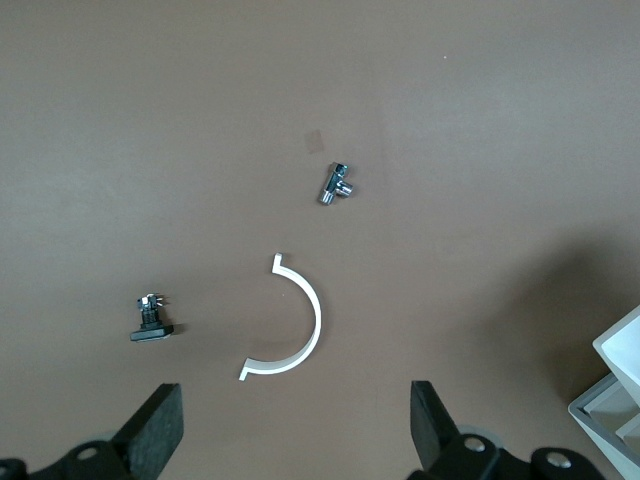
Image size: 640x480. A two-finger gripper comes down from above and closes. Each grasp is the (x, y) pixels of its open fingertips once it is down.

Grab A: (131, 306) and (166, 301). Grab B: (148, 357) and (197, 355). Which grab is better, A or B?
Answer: A

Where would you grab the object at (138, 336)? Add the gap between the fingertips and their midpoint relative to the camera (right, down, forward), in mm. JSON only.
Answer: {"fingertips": [[130, 308], [168, 308]], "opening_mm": 55, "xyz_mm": [-252, 93, 561]}

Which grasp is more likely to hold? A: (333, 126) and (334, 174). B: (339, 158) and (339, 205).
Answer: B

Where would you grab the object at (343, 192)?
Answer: [[318, 179], [357, 191]]

